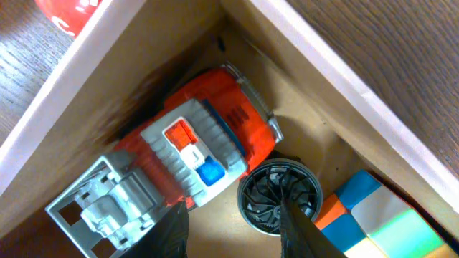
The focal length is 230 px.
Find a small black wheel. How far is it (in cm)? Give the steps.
Location: (282, 176)
Edges: (240, 211), (316, 179)
Size in the image = √((316 − 240)² + (211 − 179)²) = 82 px
Actual size ≈ 5.0 cm
Distance = focal length × actual size ÷ size in the image = 230 × 5.0 ÷ 82 = 14.0 cm
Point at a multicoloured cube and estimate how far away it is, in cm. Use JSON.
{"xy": [374, 226], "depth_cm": 11.6}
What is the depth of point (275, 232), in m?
0.144
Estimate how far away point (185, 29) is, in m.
0.097
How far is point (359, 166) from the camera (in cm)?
15.7
